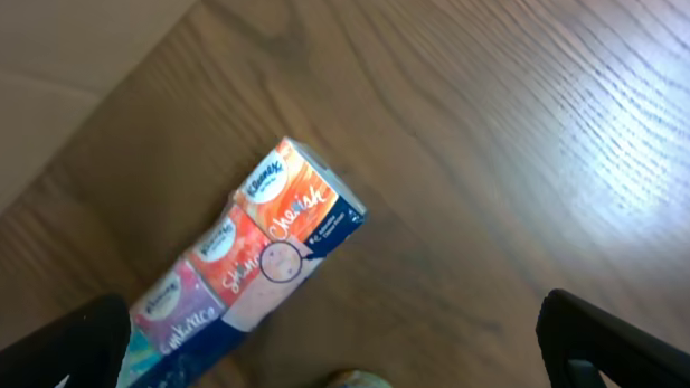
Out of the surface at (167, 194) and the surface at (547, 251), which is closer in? surface at (547, 251)
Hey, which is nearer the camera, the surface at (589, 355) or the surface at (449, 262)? surface at (589, 355)
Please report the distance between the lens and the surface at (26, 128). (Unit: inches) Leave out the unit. 10.8
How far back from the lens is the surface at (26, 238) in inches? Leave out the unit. 12.7
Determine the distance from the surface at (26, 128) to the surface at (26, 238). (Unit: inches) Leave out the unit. 4.5
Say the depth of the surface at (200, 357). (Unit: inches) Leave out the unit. 9.6
